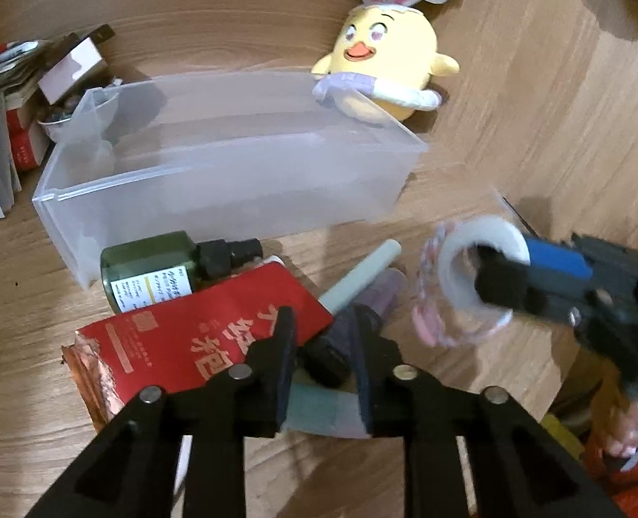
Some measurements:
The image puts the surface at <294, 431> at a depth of 0.13 meters.
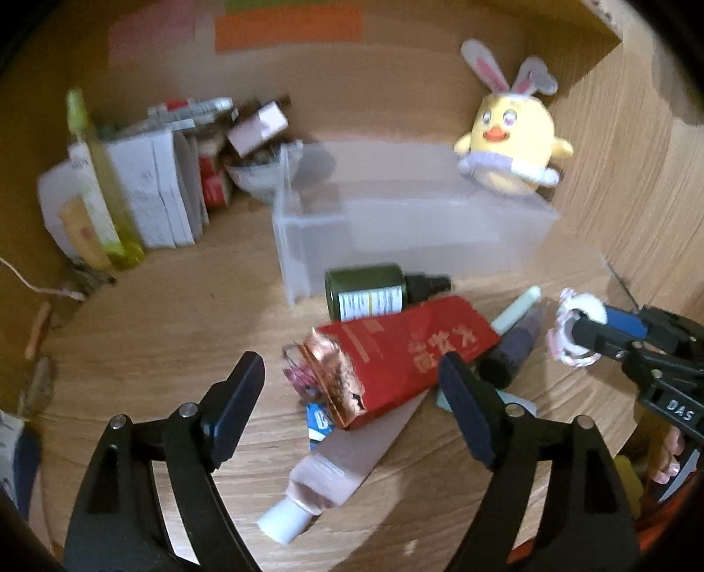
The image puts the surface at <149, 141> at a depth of 0.18 meters.
